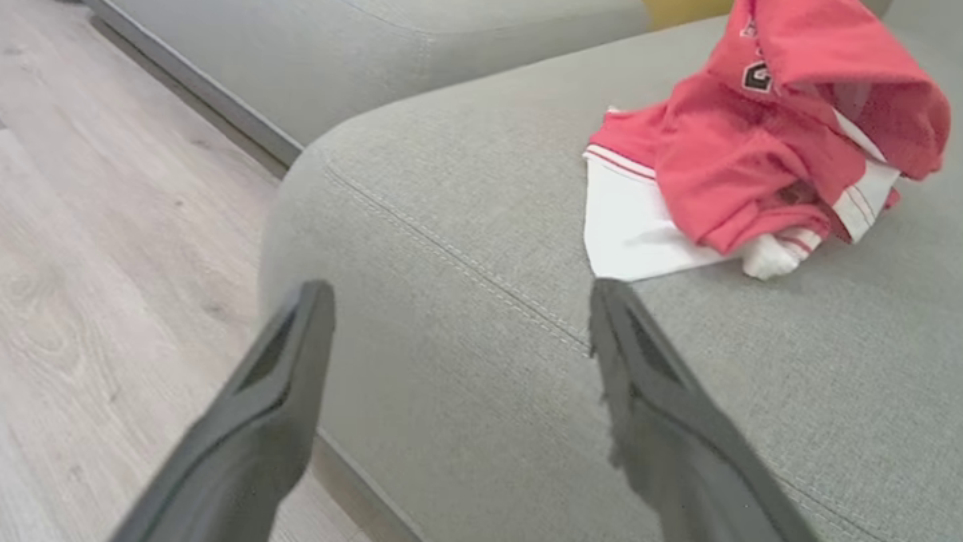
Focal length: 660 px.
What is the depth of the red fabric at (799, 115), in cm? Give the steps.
True size ~ 16.5 cm
Edges: (682, 230), (887, 31)
Size in pixels = sqrt((887 - 682)**2 + (230 - 31)**2) = 286 px
Distance from the camera = focal length * true size / size in pixels = 660 * 16.5 / 286 = 38.1 cm
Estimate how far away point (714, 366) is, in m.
0.353
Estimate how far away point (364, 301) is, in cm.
45.2
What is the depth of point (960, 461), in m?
0.320
